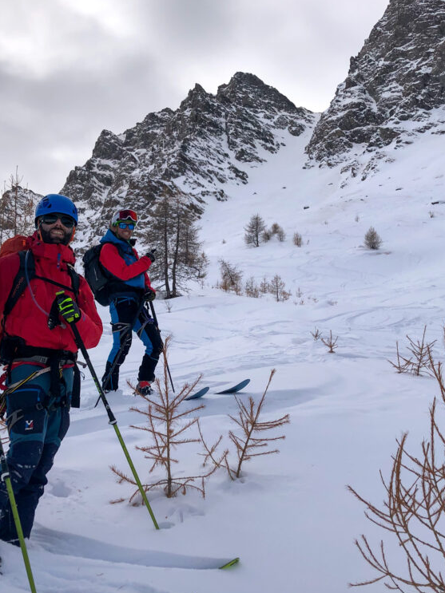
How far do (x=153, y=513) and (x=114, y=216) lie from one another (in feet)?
12.5

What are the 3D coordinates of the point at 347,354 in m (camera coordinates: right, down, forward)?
(2.09, 1.00, 6.87)

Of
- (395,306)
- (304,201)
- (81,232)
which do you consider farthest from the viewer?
(81,232)

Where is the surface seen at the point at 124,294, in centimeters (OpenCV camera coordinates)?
(-129, -1, 514)

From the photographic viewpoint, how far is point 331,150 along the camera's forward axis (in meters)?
65.7

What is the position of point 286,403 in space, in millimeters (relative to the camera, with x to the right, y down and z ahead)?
(749, 1274, 4708)

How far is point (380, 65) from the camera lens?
241 feet

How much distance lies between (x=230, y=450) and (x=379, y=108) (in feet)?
241

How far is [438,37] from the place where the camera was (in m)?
70.4

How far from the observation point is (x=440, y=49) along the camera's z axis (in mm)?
65842

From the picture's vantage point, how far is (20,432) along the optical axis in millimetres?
2197

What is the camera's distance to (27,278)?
2.45m

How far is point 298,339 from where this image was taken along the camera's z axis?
8.11m

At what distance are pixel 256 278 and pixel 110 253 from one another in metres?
15.5

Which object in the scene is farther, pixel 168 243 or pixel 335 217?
pixel 335 217

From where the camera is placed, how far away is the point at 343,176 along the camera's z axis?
180 feet

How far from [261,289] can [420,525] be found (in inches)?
624

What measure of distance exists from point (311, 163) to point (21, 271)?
231ft

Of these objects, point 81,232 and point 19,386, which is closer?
point 19,386

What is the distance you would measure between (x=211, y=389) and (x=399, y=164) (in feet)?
157

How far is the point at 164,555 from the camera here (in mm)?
2164

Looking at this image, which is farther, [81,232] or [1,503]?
[81,232]

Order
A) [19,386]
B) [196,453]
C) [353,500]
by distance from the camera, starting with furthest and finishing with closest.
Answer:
[196,453], [353,500], [19,386]
